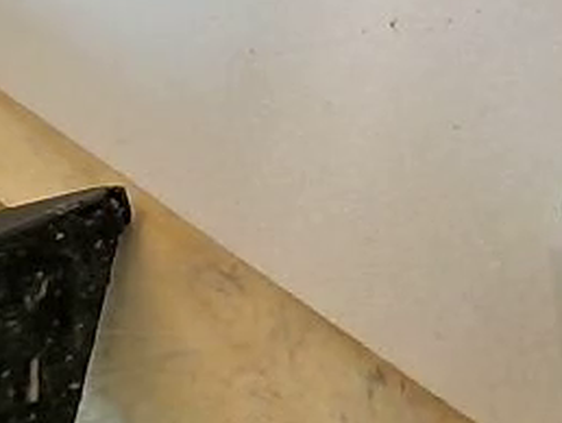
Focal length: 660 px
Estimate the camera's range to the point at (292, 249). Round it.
0.11 m.
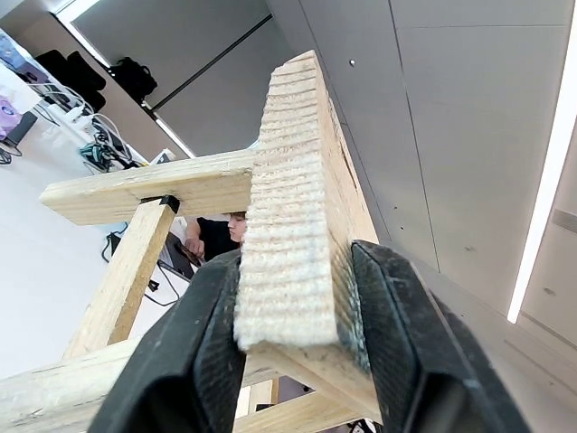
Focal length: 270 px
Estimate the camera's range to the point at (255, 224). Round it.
0.08 m.
